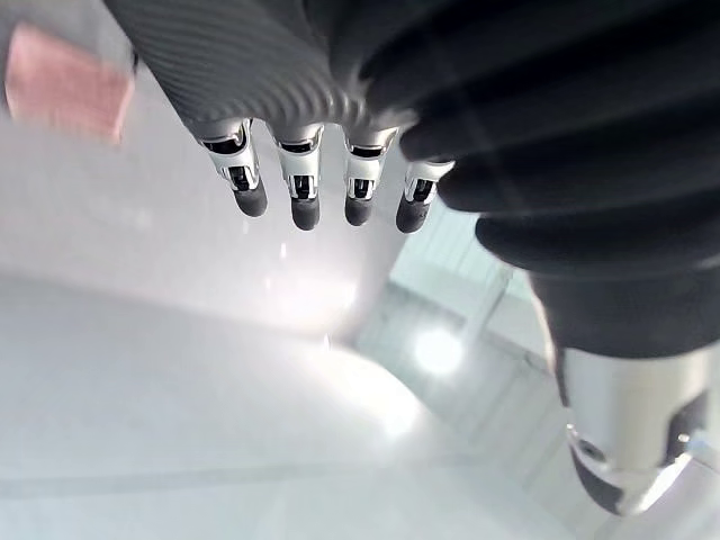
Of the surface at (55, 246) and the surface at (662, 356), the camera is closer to the surface at (662, 356).
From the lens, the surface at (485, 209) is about 7 centimeters away.
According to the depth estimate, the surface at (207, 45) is 8 centimeters from the camera.
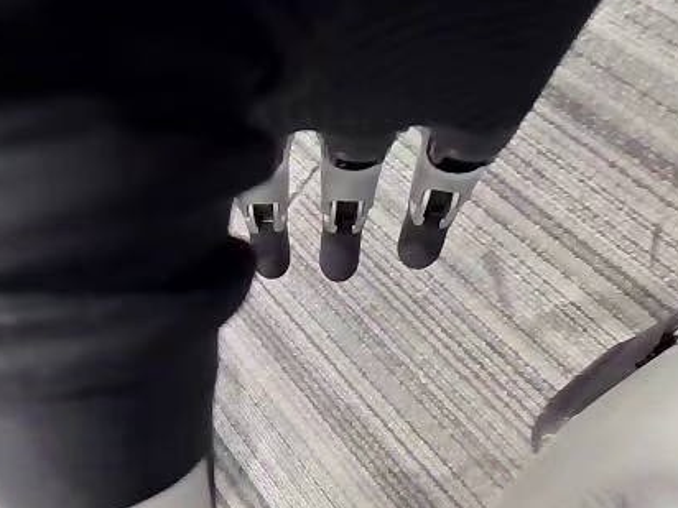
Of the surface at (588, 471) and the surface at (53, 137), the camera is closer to the surface at (53, 137).
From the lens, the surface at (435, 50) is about 7 centimeters away.
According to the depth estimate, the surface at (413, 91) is 8 centimeters from the camera.
